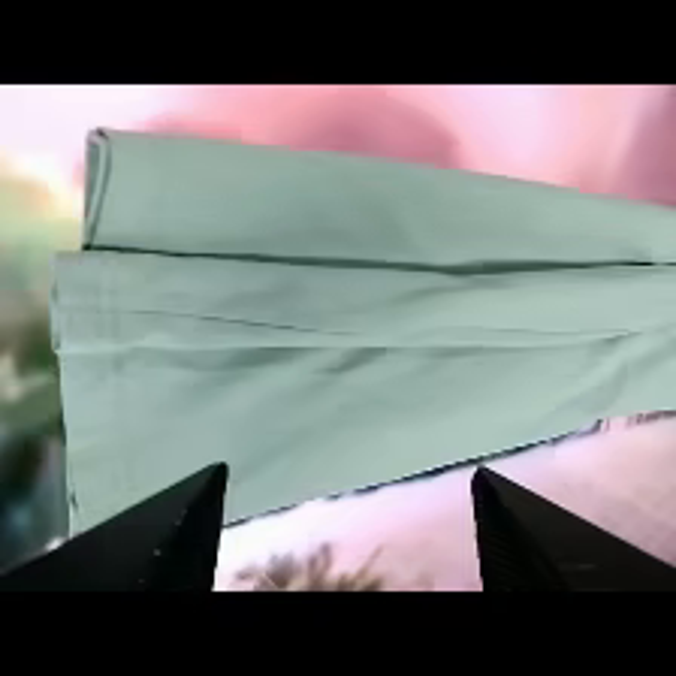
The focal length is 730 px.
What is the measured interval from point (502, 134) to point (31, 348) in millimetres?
273

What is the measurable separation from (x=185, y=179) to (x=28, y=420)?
123mm

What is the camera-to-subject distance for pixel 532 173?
0.426 m

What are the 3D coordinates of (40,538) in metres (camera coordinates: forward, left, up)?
(0.326, 0.124, -0.085)

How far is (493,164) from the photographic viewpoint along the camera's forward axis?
1.337 feet

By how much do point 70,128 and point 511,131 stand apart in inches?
9.53

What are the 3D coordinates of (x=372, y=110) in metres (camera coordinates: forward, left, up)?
(0.356, -0.028, 0.118)

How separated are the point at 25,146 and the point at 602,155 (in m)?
0.341

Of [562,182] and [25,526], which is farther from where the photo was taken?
[562,182]

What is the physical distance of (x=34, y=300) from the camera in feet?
0.978

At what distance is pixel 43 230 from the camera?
0.293m

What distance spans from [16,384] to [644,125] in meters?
0.405

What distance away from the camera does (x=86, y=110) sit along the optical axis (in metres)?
0.289

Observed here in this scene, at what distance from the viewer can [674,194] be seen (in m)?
0.500

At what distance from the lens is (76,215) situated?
0.298 m

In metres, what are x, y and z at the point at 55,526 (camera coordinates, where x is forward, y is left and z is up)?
(0.328, 0.118, -0.080)

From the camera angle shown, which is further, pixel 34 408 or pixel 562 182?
pixel 562 182

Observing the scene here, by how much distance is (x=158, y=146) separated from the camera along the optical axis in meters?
0.284

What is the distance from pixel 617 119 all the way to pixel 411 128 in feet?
0.531

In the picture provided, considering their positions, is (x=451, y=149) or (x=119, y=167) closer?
(x=119, y=167)

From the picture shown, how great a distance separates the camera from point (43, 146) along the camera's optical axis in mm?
284
